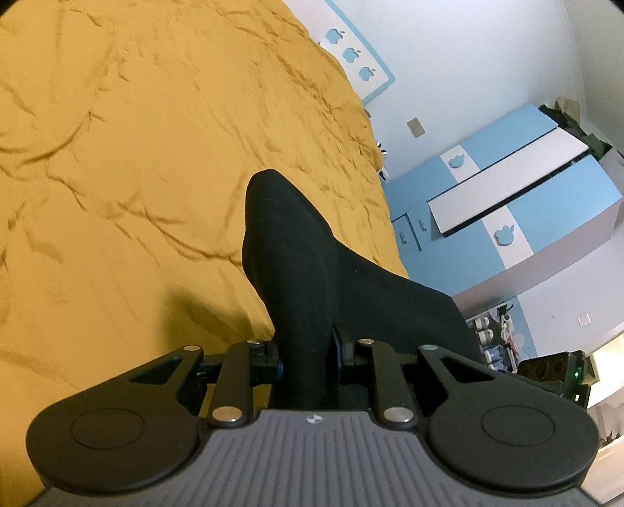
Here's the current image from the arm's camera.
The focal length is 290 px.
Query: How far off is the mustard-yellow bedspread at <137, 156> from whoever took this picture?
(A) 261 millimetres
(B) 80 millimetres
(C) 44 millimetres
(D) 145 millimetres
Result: (A)
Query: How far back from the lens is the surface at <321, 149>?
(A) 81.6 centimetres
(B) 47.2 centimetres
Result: (A)
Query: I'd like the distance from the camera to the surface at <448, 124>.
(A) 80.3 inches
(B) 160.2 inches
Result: (A)
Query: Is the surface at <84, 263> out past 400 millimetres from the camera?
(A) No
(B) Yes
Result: (A)
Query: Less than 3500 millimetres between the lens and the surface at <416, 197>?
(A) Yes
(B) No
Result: (A)
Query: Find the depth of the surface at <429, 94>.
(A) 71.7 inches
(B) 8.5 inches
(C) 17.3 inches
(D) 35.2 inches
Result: (A)
